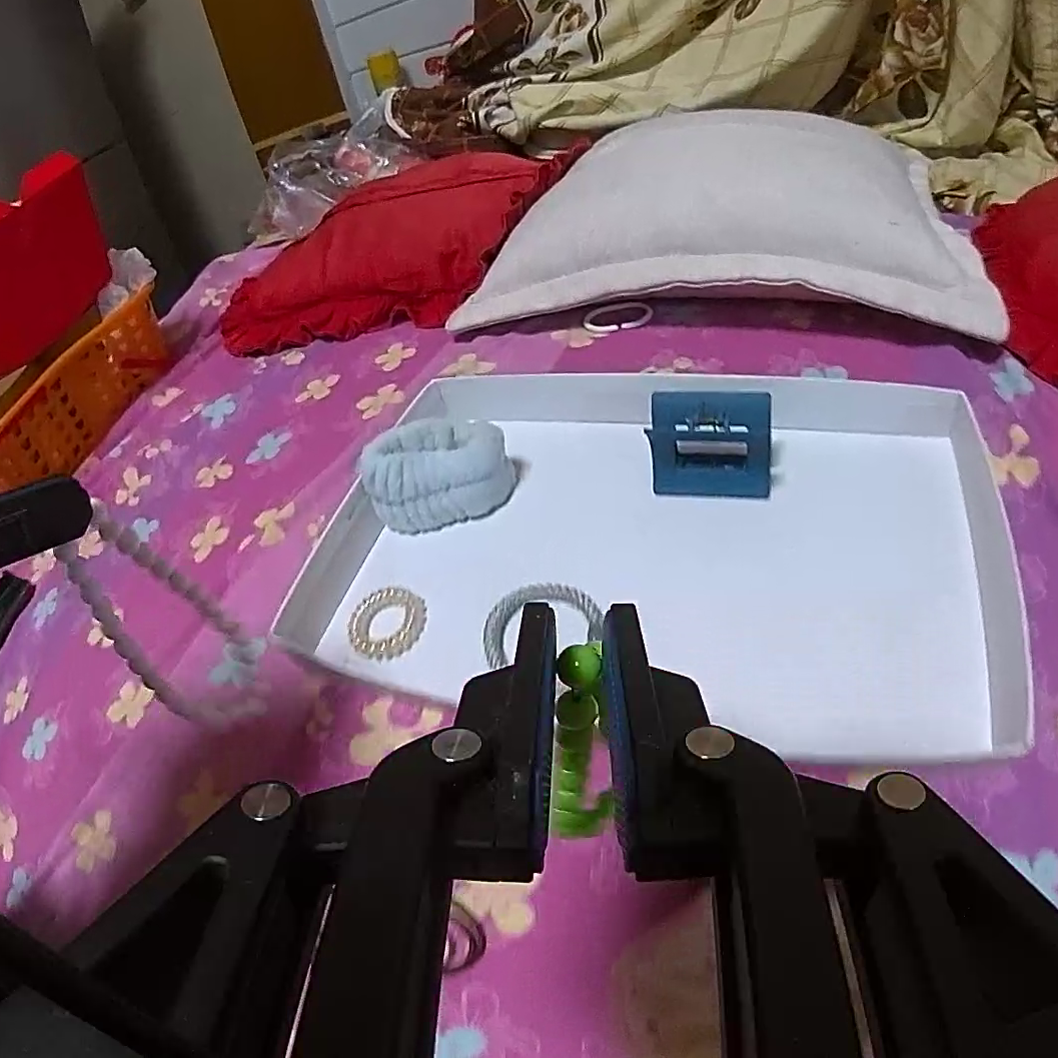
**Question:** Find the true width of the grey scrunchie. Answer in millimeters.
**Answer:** 82

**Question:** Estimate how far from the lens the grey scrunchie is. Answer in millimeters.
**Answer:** 335

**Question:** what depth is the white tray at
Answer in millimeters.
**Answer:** 256

